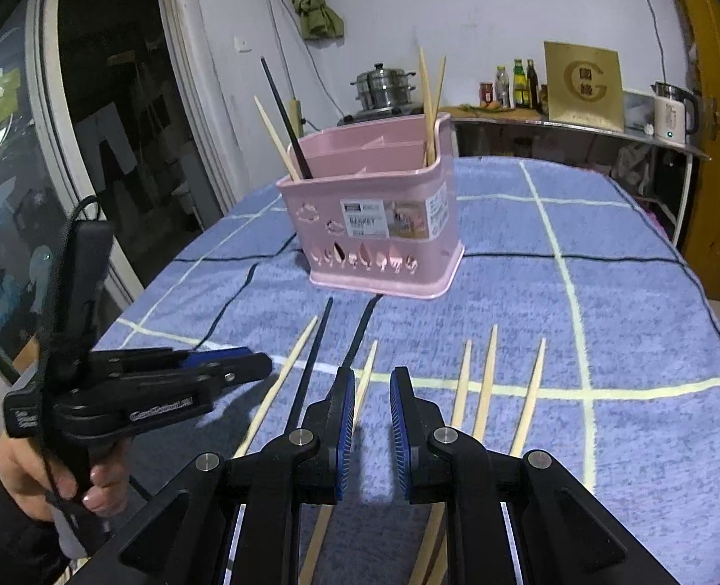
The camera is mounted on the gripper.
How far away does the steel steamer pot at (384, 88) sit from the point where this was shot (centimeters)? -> approximately 111.3 centimeters
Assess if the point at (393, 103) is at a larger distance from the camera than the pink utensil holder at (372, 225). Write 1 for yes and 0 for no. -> 1
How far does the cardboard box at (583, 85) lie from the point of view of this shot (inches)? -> approximately 25.4 inches
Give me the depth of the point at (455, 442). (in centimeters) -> approximately 7.1 centimeters
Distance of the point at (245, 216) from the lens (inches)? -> approximately 22.0 inches
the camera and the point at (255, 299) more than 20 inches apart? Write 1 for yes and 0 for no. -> 0
